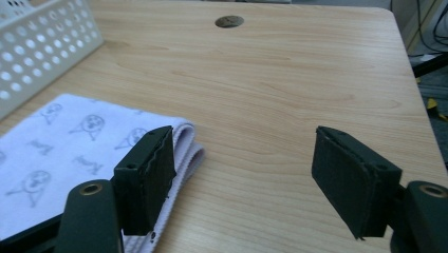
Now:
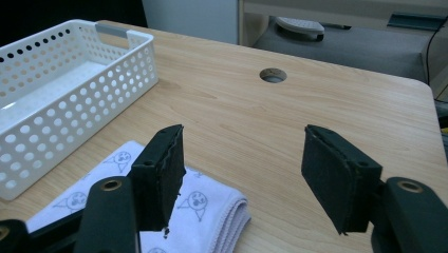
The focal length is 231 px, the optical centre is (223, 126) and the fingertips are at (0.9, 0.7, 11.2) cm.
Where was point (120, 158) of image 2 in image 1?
[49, 111]
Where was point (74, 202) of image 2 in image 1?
out of view
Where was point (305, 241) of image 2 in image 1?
[269, 166]
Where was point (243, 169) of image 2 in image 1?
[197, 108]
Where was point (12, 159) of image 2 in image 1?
out of view
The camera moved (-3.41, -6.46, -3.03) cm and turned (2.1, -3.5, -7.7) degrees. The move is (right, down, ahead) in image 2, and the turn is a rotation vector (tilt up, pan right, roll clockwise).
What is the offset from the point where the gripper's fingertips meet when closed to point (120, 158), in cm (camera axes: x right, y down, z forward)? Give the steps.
Match in image 1: (49, 111)
Lens distortion: small
With the camera's turn undone = (49, 111) rotated by (-2.1, 3.5, 7.7) degrees = (73, 99)
Shift in y = 99 - 158 = -59 px
Pixels from centre = 99 - 126 = -27 px
Depth = (focal length · move down - pixels from centre · move ahead) / shift = (231 · (-6.46) - (-27) · (-3.03)) / (-59) = (-1492.26 - 81.81) / (-59) = -1574.07 / (-59) = 26.7 cm
Right of the camera = (x - centre x) · depth / focal length = (120 - 223) · 26.7 / 231 = -11.9 cm
Down from the camera = (y - centre y) · depth / focal length = (158 - 126) · 26.7 / 231 = 3.7 cm
From the fingertips = (right, down, depth) - fingertips = (-11.9, 3.7, 26.7) - (0.9, 0.7, 11.2) = (-12.8, 3.0, 15.5) cm
Would closing now pinch that exact spot? no
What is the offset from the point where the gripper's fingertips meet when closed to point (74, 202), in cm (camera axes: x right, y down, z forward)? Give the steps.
Match in image 1: out of view, so can't triangulate
Estimated depth ≈ 22.2 cm
Right of the camera ≈ -14.5 cm
Down from the camera ≈ 7.5 cm
From the fingertips = (right, down, depth) - fingertips = (-14.5, 7.5, 22.2) - (0.9, 0.7, 11.2) = (-15.4, 6.8, 11.0) cm
Would closing now pinch that exact spot? no
